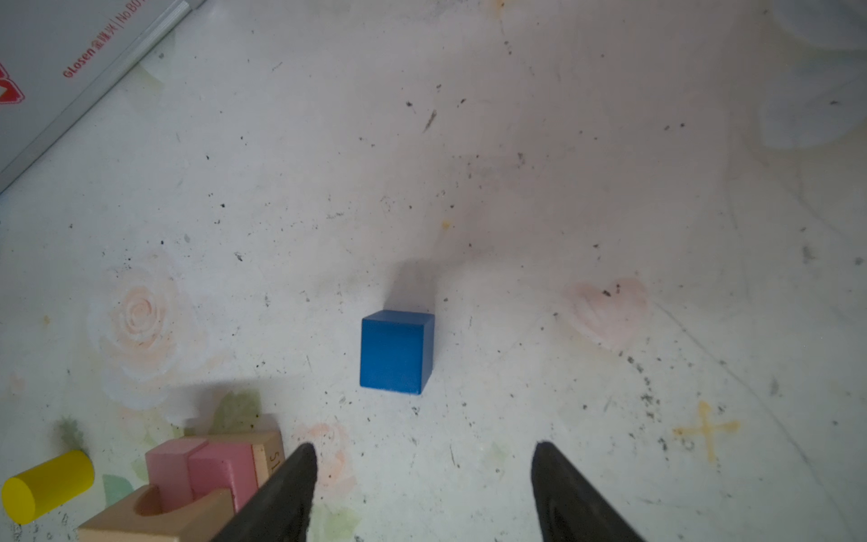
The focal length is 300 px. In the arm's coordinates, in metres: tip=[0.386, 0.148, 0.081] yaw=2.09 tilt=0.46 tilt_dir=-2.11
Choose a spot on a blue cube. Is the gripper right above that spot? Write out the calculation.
Blue cube: pixel (396, 351)
Spot straight below the gripper: (452, 379)
Gap right in the image ≈ -0.021 m
Gap up in the image ≈ 0.020 m
Image right, in the arm's axes = (cos(yaw), sin(yaw)) = (cos(2.09), sin(2.09)) = (-0.496, 0.868)
Image up, in the arm's axes = (-sin(yaw), cos(yaw)) = (-0.868, -0.496)
Move = gap right × image right + gap up × image up = -0.021 × (-0.496, 0.868) + 0.020 × (-0.868, -0.496) = (-0.007, -0.028) m
New position = tip + move = (0.386, 0.148) + (-0.007, -0.028) = (0.379, 0.120) m
Distance to move = √((-0.007)² + (-0.028)²) = 0.029 m
Lined up (within 0.02 m)? 0.029 ≥ 0.02, so no
